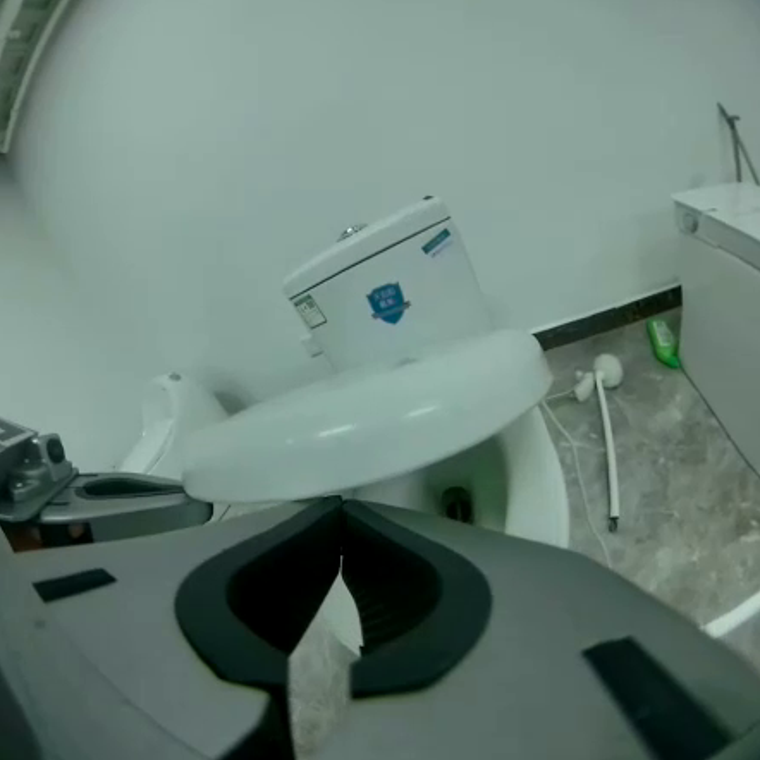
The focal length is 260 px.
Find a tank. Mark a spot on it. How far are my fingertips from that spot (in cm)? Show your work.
Where the fingertips would meet: pixel (328, 498), depth ≈ 10.7 cm
Tank: pixel (394, 291), depth ≈ 42.9 cm
Ahead = object depth - fingertip depth = 42.9 - 10.7 = 32.2 cm
Right of the fingertips ≈ 9.3 cm
Down from the fingertips ≈ -19.8 cm
Distance = sqrt(ahead^2 + right^2 + down^2) = sqrt(32.2^2 + 9.3^2 + (-19.8)^2) = 38.9 cm
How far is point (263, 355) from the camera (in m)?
1.10
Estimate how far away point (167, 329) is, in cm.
110.3
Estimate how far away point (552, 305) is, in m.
0.74
